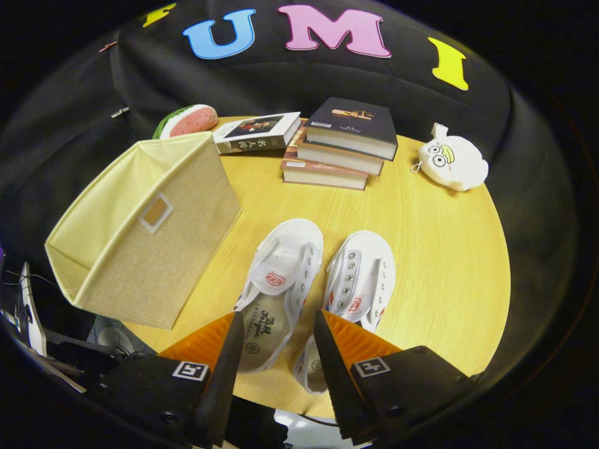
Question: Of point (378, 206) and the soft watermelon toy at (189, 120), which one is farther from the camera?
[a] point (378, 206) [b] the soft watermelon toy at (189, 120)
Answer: b

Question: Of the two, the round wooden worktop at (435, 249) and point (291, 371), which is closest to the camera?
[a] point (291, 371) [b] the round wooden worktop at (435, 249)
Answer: a

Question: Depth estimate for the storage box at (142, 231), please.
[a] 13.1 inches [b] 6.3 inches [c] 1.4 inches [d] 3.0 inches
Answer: b

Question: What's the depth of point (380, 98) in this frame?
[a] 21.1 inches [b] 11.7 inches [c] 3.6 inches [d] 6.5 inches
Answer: a

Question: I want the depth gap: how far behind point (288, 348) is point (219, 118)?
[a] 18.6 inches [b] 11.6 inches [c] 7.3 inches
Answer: a

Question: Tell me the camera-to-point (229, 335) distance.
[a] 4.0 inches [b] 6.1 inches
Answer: a

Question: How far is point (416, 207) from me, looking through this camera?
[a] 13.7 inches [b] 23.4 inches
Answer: a

